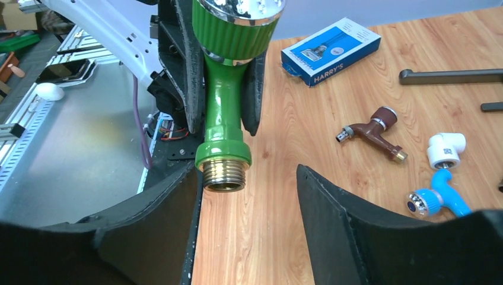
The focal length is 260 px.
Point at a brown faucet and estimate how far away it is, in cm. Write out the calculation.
Location: (373, 130)
Edges: (372, 145), (385, 106)
Apparent span = sqrt((385 - 372)^2 + (145 - 106)^2) = 41 px
Real span ≈ 7.3 cm
Depth = focal length * real span / apparent span = 260 * 7.3 / 41 = 46.3 cm
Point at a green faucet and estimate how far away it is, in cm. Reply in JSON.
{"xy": [222, 113], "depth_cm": 12.6}
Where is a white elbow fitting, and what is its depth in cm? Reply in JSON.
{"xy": [446, 149], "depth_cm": 38.2}
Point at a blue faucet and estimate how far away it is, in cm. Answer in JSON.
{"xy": [442, 199], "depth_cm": 35.2}
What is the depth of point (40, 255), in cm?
4.3
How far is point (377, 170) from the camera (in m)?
0.422
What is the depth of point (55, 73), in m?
0.756
